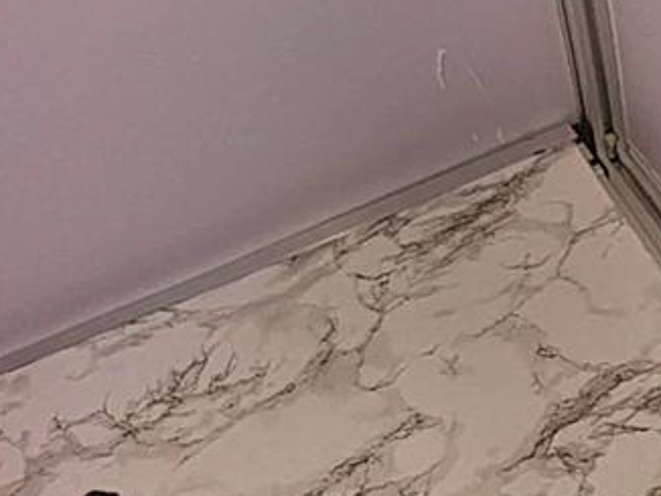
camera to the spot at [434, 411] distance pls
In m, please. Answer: roughly 0.419 m
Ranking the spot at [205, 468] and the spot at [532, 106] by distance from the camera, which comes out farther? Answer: the spot at [532, 106]
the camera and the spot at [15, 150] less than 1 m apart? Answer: yes
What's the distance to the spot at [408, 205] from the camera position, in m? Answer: roughly 0.542 m
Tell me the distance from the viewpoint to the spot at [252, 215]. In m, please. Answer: roughly 0.569 m
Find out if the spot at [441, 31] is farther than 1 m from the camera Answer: no
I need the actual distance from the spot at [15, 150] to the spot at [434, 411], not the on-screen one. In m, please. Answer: roughly 0.355 m
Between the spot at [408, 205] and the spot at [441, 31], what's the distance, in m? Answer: roughly 0.138 m
